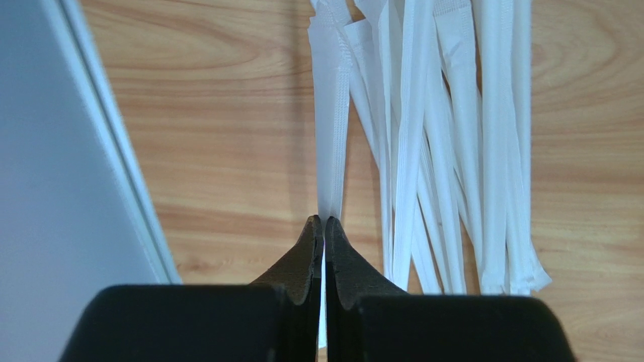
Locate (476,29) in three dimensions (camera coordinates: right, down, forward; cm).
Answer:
(6.6, -6.8, 14.1)

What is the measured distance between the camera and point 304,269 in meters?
0.085

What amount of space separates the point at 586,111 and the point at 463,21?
0.080 meters

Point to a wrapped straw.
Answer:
(331,136)

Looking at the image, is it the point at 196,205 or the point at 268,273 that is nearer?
the point at 268,273

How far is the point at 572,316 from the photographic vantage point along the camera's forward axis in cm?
25.6

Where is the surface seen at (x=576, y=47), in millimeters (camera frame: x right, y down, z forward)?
(110, -61, 143)

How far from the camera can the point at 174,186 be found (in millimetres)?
208

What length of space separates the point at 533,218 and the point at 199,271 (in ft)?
0.793

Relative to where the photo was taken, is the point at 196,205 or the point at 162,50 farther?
the point at 196,205

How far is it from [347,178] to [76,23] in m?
0.159

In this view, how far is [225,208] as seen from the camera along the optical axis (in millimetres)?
216

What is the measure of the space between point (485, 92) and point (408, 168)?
0.052 metres

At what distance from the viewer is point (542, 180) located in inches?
7.28

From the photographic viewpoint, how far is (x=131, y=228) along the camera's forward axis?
0.285 metres

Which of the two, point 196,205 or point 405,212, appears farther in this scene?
point 196,205

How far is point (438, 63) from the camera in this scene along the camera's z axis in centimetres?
14.9

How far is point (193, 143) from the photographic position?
0.616 ft
